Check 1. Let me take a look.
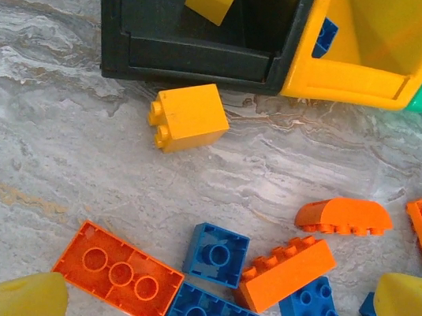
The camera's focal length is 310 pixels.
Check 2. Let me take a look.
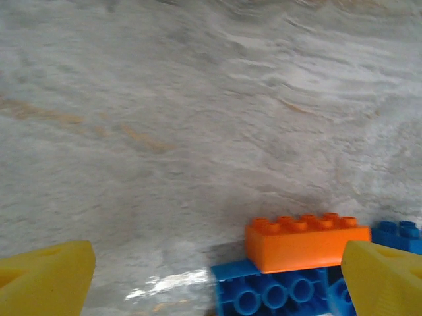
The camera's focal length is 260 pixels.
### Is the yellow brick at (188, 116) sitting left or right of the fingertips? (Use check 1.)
left

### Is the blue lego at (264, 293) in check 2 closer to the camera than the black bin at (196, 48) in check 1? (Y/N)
Y

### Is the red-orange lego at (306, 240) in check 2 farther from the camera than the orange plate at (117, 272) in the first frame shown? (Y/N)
N

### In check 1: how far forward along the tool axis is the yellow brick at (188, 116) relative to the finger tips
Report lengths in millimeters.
118

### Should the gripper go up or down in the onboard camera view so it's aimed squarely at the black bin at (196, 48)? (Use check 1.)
up

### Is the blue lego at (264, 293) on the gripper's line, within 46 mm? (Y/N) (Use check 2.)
N

